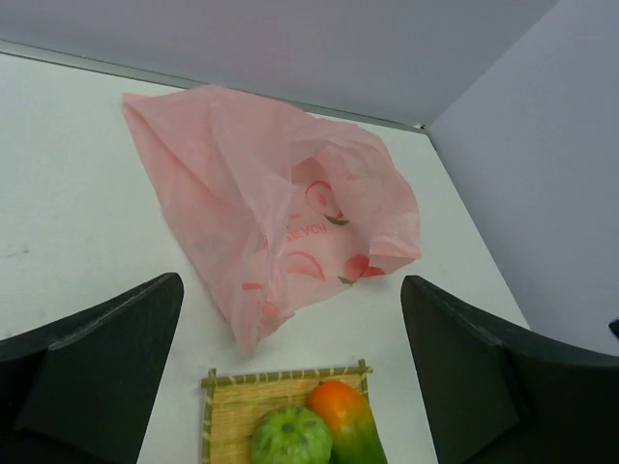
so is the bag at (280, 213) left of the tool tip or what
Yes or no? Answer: yes
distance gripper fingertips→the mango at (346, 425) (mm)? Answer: ~307 mm
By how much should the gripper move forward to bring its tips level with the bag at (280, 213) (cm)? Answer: ~17.1 cm
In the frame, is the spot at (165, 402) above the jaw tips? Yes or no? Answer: no
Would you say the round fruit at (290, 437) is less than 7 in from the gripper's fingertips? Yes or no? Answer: no
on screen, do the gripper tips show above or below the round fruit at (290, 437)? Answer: above
